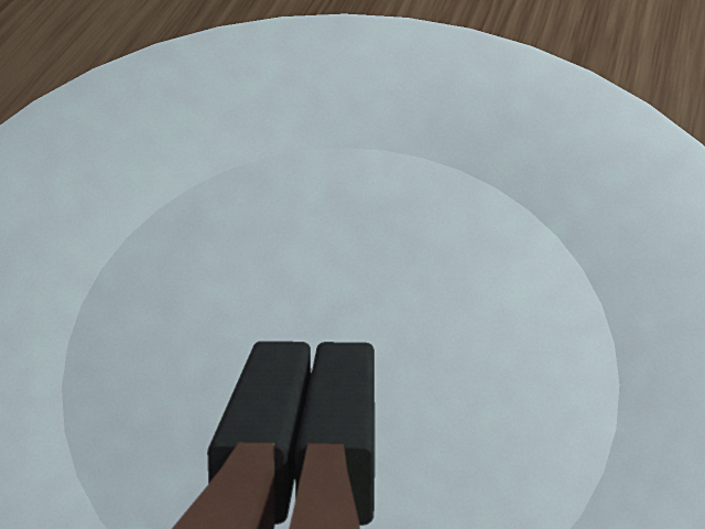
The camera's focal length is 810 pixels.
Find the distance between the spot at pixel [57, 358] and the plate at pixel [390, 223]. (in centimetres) Roughly 9.6 centimetres
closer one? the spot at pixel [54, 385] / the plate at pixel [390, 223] The spot at pixel [54, 385]
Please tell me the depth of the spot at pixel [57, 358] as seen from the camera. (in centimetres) Roughly 20.5 centimetres
